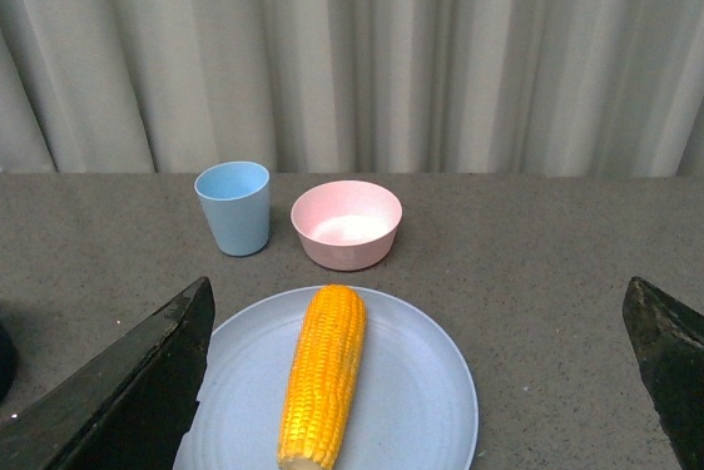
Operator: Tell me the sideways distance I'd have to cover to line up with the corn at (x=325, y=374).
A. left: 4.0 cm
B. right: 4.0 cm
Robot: A
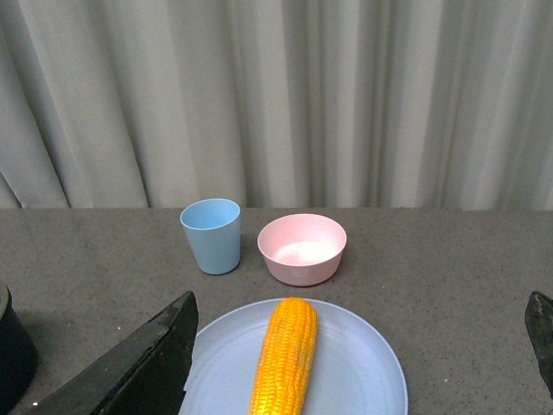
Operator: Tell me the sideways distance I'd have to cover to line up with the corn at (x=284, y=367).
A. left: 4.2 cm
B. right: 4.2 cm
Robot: A
